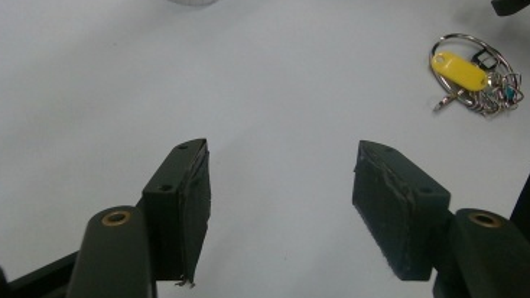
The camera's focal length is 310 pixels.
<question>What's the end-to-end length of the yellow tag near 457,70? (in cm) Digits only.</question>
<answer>4.7</answer>
